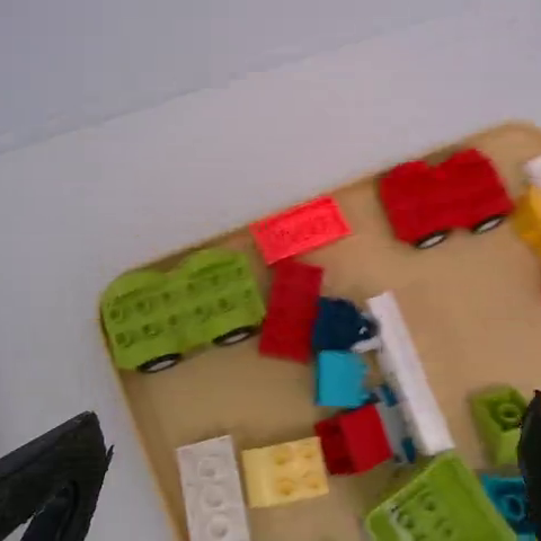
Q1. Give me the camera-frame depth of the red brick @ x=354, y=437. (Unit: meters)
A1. 0.26 m

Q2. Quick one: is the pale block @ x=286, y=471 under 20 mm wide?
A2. no

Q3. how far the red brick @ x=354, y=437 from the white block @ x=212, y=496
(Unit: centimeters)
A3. 9 cm

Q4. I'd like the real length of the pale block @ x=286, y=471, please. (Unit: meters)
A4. 0.05 m

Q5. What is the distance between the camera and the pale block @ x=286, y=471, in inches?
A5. 10 in

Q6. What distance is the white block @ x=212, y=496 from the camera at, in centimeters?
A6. 25 cm

